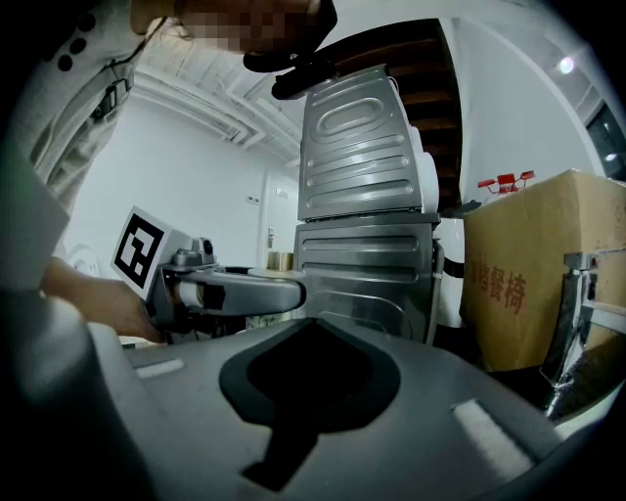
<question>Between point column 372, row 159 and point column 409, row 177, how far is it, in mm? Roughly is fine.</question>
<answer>I'd say 143 millimeters.</answer>
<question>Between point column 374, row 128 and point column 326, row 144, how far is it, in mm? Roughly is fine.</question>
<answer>I'd say 201 millimeters.</answer>
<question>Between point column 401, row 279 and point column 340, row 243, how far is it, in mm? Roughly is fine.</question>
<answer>I'd say 222 millimeters.</answer>
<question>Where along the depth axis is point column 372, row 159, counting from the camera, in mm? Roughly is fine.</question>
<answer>Around 447 millimeters.</answer>
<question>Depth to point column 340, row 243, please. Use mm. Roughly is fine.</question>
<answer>Around 496 millimeters.</answer>
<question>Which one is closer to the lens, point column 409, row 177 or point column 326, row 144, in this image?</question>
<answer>That would be point column 409, row 177.</answer>
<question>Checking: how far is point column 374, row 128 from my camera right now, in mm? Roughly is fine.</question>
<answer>The depth is 441 millimeters.</answer>
